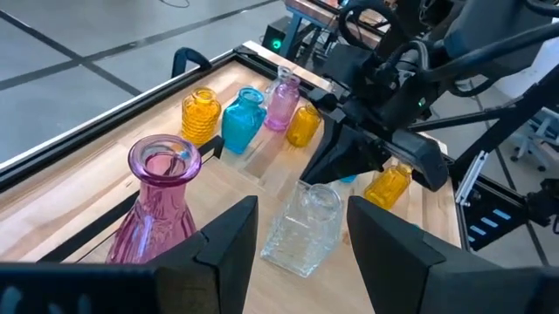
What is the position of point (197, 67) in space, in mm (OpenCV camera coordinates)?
(-219, -241, 742)

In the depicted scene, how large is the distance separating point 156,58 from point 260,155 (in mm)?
2134

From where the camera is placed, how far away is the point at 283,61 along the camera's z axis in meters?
0.96

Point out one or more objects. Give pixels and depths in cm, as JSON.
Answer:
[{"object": "flared lip", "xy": [159, 179], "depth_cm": 12.9}]

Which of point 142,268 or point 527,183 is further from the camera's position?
point 527,183

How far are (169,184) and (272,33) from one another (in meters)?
2.41

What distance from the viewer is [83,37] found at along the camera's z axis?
7.157 feet

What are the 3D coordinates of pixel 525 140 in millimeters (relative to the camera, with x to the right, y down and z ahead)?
(3143, -237, 3601)

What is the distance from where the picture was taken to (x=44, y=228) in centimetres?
36.6

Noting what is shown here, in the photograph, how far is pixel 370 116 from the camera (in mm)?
271

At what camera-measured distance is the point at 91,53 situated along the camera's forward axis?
2.07 metres

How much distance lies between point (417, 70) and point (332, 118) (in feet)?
0.29

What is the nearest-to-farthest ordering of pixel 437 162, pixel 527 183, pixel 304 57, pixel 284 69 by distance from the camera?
pixel 437 162
pixel 284 69
pixel 304 57
pixel 527 183

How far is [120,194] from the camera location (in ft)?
1.44

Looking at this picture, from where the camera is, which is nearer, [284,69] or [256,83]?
[284,69]

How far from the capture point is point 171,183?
132mm

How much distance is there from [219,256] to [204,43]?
3.07m

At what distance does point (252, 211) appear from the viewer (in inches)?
3.59
